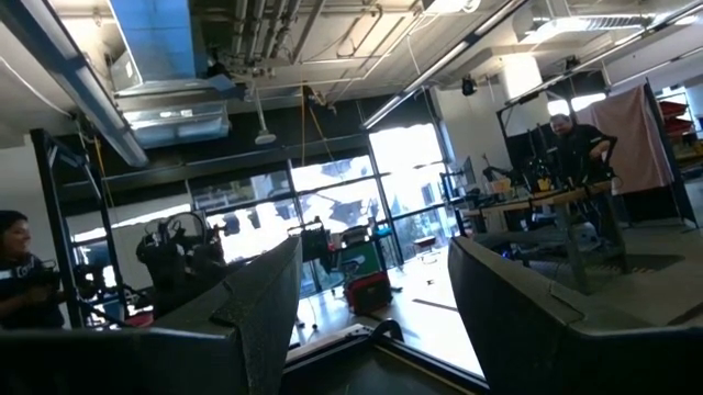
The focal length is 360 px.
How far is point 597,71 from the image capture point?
215.56 inches

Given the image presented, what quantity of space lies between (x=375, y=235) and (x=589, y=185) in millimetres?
2624

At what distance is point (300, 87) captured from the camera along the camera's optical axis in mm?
4794

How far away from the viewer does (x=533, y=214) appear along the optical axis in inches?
143.45

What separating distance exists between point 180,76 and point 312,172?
2411mm

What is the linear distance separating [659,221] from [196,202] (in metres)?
5.931

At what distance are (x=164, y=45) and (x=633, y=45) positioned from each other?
6.129 meters

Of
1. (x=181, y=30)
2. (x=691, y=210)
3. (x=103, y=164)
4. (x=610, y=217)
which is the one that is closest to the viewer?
(x=181, y=30)

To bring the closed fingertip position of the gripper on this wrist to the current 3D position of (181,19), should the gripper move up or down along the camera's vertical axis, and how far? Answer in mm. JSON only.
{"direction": "up", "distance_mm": 1380}

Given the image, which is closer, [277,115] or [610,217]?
[610,217]

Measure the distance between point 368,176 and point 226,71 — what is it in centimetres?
264.3

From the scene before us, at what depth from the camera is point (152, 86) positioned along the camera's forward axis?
11.432ft

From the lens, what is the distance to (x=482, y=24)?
12.051 ft

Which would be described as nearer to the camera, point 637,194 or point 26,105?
point 26,105

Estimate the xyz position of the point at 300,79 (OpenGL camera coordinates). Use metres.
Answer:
(-0.643, 1.534, -4.620)

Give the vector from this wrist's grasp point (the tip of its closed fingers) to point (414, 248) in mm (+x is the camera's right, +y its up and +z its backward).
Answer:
(970, -752, -5323)

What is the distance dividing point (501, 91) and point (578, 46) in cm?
127.0

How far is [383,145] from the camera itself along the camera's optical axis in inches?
224.41

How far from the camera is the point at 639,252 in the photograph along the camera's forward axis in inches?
144.47

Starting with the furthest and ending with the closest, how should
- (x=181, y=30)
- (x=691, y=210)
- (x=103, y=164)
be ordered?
(x=103, y=164) > (x=691, y=210) > (x=181, y=30)

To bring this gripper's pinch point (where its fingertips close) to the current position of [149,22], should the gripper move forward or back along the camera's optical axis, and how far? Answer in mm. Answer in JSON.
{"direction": "forward", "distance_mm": 2543}

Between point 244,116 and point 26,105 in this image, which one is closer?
point 26,105

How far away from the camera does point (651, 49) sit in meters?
4.948

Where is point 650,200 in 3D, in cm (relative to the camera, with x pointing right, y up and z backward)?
(371.0, -3.0, -435.1)

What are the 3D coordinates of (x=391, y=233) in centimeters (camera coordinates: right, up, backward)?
(62.8, -53.5, -542.1)

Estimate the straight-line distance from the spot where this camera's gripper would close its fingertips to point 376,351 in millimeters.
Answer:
715

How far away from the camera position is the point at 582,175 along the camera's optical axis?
3.243 metres
